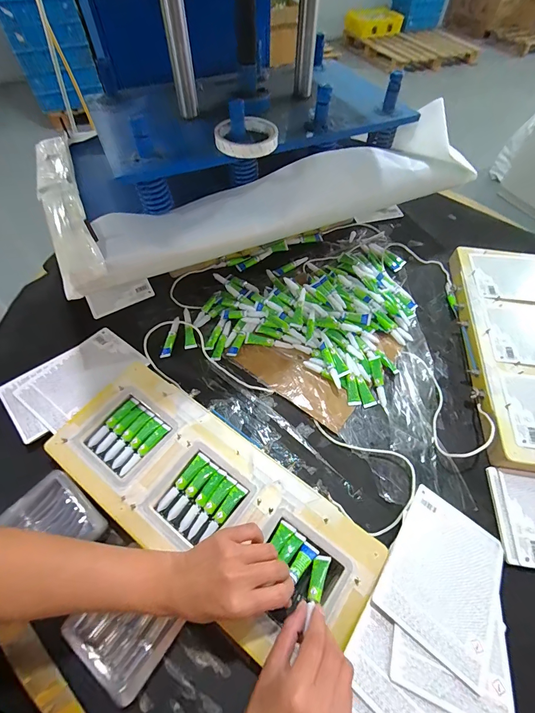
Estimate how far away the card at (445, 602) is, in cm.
37.8
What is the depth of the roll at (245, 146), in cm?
47.4
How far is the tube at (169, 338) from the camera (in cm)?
56.4
